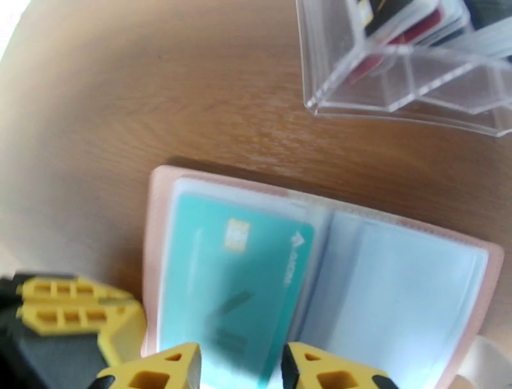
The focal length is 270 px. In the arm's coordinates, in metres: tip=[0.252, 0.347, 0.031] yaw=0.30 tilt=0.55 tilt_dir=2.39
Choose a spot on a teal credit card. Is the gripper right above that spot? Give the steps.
Teal credit card: at (237, 281)
Spot straight below the gripper: (265, 333)
Gap right in the image ≈ -0.011 m
Gap up in the image ≈ 0.021 m
Image right, in the arm's axes = (cos(yaw), sin(yaw)) = (cos(0.30), sin(0.30)) = (0.955, 0.296)
Image up, in the arm's axes = (-sin(yaw), cos(yaw)) = (-0.296, 0.955)
Move = gap right * image right + gap up * image up = -0.011 * (0.955, 0.296) + 0.021 * (-0.296, 0.955) = (-0.017, 0.017) m
New position = tip + move = (0.252, 0.347) + (-0.017, 0.017) = (0.235, 0.364) m
Length of the move = sqrt((-0.017)^2 + 0.017^2) = 0.024 m
Lined up (within 0.02 m)? 0.024 >= 0.02, so no
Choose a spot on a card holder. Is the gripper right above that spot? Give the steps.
Card holder: at (153, 211)
Spot straight below the gripper: (265, 333)
Gap right in the image ≈ -0.054 m
Gap up in the image ≈ 0.049 m
Image right, in the arm's axes = (cos(yaw), sin(yaw)) = (cos(0.30), sin(0.30)) = (0.955, 0.296)
Image up, in the arm's axes = (-sin(yaw), cos(yaw)) = (-0.296, 0.955)
Move = gap right * image right + gap up * image up = -0.054 * (0.955, 0.296) + 0.049 * (-0.296, 0.955) = (-0.066, 0.031) m
New position = tip + move = (0.252, 0.347) + (-0.066, 0.031) = (0.186, 0.378) m
Length of the move = sqrt((-0.066)^2 + 0.031^2) = 0.073 m
Lined up (within 0.02 m)? 0.073 >= 0.02, so no
